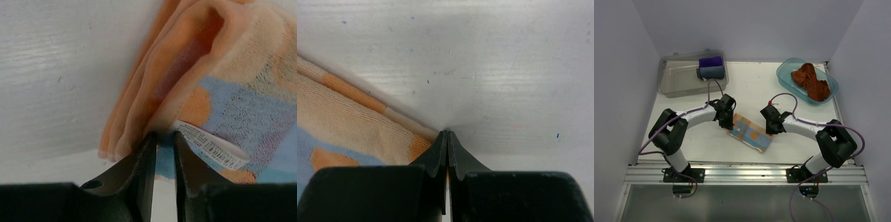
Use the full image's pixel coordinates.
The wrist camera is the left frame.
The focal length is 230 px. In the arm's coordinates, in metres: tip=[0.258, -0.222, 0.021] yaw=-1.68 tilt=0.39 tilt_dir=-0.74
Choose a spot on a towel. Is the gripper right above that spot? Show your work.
Towel: pixel (267, 89)
Spot straight below the gripper: (165, 134)
Gap right in the image ~ 0.066 m
Gap up in the image ~ 0.027 m
Image right, in the arm's axes = (cos(yaw), sin(yaw)) = (cos(-1.68), sin(-1.68)) = (-0.109, -0.994)
Image up, in the arm's axes = (-sin(yaw), cos(yaw)) = (0.994, -0.109)
Move = gap right * image right + gap up * image up = 0.066 * (-0.109, -0.994) + 0.027 * (0.994, -0.109) = (0.020, -0.069) m
Target = tip + move = (0.258, -0.222) + (0.020, -0.069) = (0.278, -0.291) m
Length of the move = sqrt(0.020**2 + (-0.069)**2) = 0.072 m
Lined up (within 0.02 m)? 0.072 >= 0.02, so no
